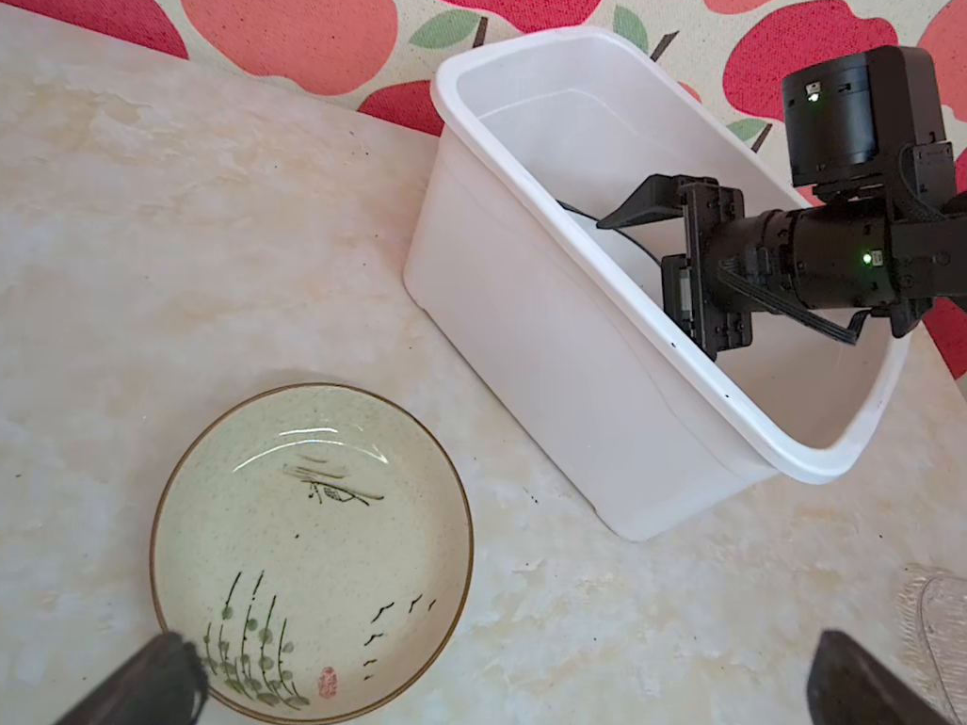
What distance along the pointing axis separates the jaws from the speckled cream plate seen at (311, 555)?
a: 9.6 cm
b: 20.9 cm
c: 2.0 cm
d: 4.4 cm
b
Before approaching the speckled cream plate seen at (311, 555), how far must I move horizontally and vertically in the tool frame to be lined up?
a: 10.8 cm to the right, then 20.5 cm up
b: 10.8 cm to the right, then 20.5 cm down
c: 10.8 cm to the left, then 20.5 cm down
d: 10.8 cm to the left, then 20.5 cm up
c
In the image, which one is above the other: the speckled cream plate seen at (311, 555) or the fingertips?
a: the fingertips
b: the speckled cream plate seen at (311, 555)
b
